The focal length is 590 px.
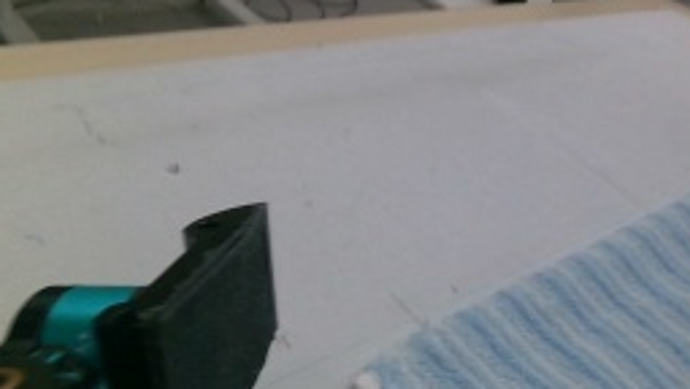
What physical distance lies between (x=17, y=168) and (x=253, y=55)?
14.4 centimetres

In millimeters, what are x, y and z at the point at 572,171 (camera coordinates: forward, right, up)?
(292, 118, 12)

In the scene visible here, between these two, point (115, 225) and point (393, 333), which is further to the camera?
point (115, 225)

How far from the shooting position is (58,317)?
0.266 ft

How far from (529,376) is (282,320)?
85 mm

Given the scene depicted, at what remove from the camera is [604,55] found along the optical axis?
423 mm

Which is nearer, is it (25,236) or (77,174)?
(25,236)

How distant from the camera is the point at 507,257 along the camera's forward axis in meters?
0.235

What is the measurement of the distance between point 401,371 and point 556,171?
154 millimetres

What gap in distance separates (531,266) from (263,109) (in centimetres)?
15.6

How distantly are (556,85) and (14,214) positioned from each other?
0.303 meters

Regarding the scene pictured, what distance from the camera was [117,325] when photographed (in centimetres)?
6.8

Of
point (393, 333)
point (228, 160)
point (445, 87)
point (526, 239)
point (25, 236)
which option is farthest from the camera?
point (445, 87)

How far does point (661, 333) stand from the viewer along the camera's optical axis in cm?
20.7

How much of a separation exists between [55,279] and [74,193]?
4.6 cm

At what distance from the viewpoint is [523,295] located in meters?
0.218

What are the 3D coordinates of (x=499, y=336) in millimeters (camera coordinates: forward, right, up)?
(201, 55, -50)

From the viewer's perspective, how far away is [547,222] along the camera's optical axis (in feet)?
0.839

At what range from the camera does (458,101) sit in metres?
0.338

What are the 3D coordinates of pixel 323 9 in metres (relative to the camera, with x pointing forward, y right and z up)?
(2.135, -0.066, 0.656)

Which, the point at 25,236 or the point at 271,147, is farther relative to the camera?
the point at 271,147

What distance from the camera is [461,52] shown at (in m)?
0.392

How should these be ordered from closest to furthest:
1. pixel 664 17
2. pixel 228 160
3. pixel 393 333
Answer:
pixel 393 333, pixel 228 160, pixel 664 17
